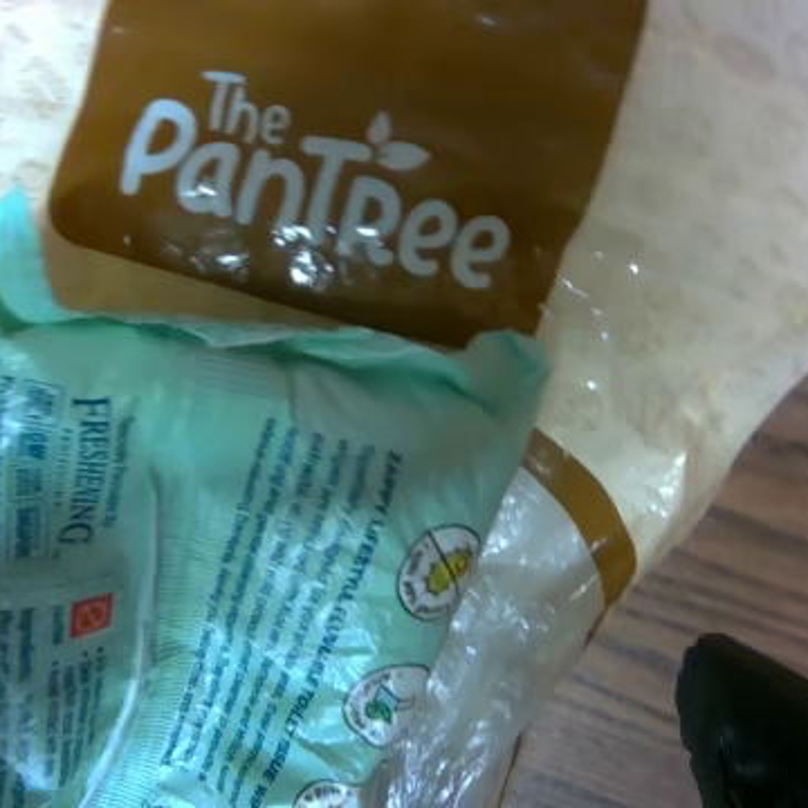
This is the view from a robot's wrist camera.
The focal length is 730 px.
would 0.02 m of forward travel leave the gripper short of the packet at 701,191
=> yes
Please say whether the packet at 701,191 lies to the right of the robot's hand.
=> yes
